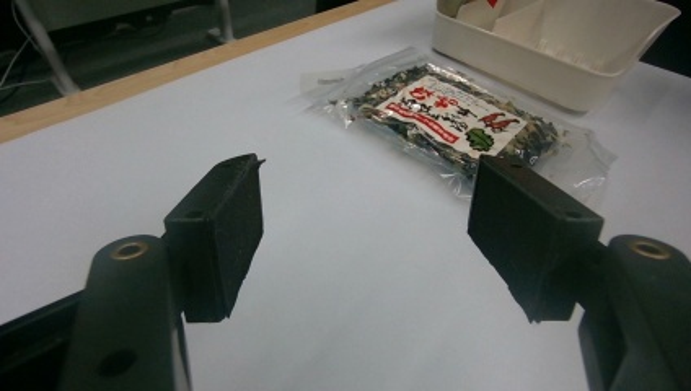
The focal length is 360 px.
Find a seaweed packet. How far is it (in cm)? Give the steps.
Location: (413, 101)
Edge pixels: (341, 77), (593, 196)
Apparent span = √((593 − 341)² + (196 − 77)²) = 279 px
Actual span ≈ 27.1 cm
Depth = focal length × actual span / apparent span = 360 × 27.1 / 279 = 35.0 cm
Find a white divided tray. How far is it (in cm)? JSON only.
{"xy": [559, 46], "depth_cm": 47.2}
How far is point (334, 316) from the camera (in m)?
0.215
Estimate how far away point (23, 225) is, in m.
0.240
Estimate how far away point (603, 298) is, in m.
0.067
